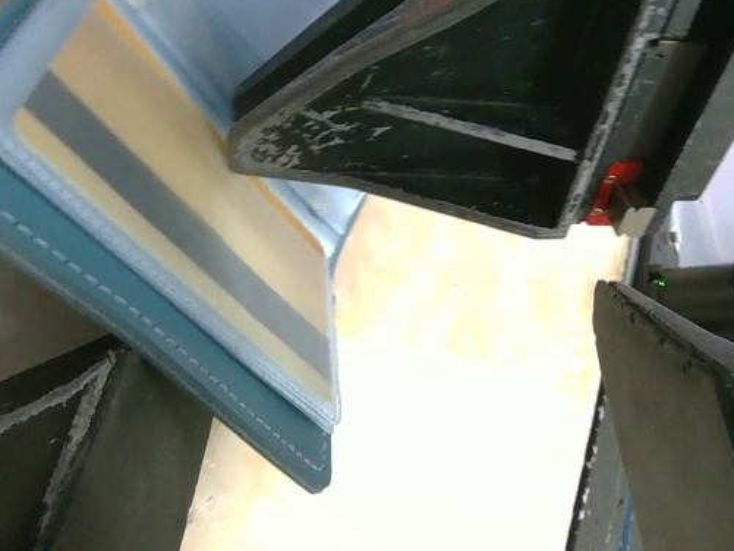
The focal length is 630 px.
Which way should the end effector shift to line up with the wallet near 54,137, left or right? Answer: Left!
